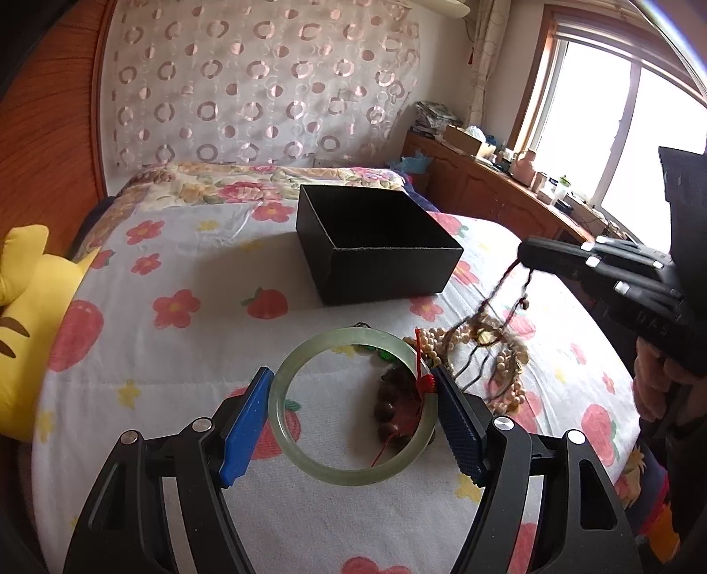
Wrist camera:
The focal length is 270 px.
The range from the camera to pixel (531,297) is 0.32 m.
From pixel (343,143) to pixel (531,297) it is 2.01 m.
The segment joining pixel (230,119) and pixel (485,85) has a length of 1.95 m.
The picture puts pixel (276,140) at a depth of 1.70 m.
